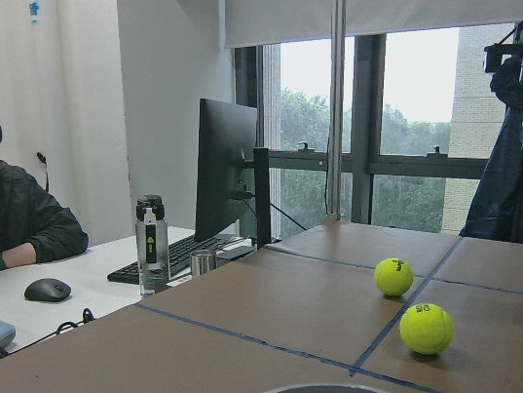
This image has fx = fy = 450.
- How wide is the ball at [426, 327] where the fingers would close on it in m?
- ~0.067 metres
